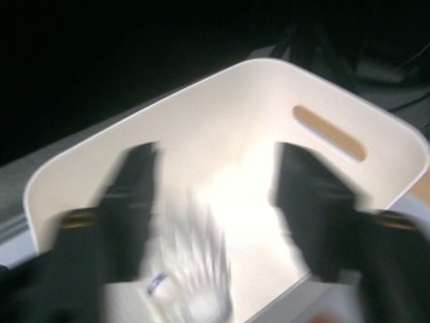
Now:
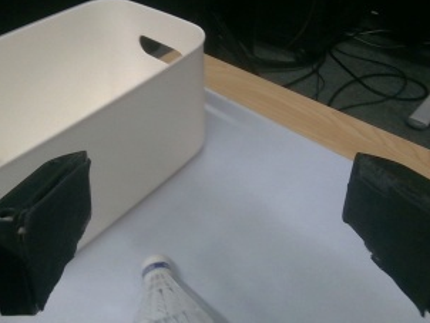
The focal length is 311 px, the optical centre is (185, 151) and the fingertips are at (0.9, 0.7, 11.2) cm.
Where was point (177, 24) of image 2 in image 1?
[366, 113]
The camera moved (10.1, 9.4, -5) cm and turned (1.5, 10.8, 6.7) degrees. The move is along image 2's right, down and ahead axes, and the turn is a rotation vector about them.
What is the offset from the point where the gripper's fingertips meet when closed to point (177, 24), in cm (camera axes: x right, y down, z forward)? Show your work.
Same point in image 1: (366, 113)
Lens distortion: small
Corrected for the turn = (366, 113) rotated by (-1.5, -10.8, -6.7) degrees = (290, 108)
Shift in x = 290 - 177 = 113 px
Pixels from centre = 290 - 185 = 105 px
Depth = (focal length * move right - pixels from centre * move ahead) / shift = (311 * 10.1 - 105 * (-5)) / 113 = (3141.1 - (-525)) / 113 = 3666.1 / 113 = 32.4 cm
Right of the camera = (x - centre x) * depth / focal length = (177 - 185) * 32.4 / 311 = -0.8 cm
Down from the camera = (y - centre y) * depth / focal length = (24 - 151) * 32.4 / 311 = -13.2 cm
From the fingertips = (right, down, depth) - fingertips = (-0.8, -13.2, 32.4) - (0.9, 0.7, 11.2) = (-1.7, -13.9, 21.2) cm
Would the fingertips close on that exact spot? no
